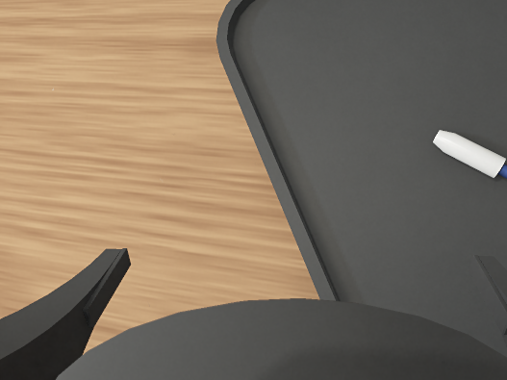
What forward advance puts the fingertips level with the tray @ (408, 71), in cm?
12.1 cm.
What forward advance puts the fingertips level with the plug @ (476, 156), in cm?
7.5 cm.
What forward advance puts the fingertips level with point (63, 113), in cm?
15.2 cm.
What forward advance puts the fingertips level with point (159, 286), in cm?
6.8 cm.
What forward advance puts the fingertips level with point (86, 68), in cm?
17.1 cm.
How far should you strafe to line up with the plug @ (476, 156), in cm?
It's 8.1 cm to the right.
